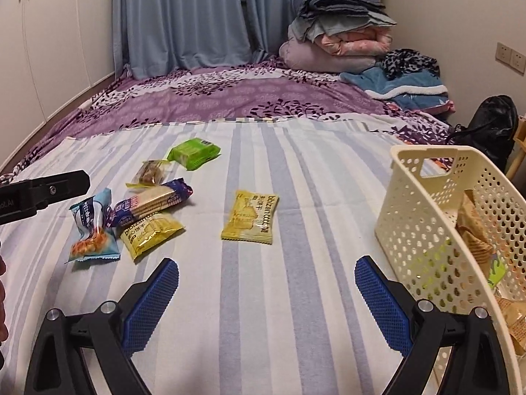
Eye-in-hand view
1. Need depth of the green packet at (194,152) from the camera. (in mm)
351mm
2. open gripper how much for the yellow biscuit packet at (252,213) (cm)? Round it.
5cm
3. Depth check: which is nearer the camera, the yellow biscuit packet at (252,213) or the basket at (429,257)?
the basket
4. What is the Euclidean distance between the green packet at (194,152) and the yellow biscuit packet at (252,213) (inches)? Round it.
6in
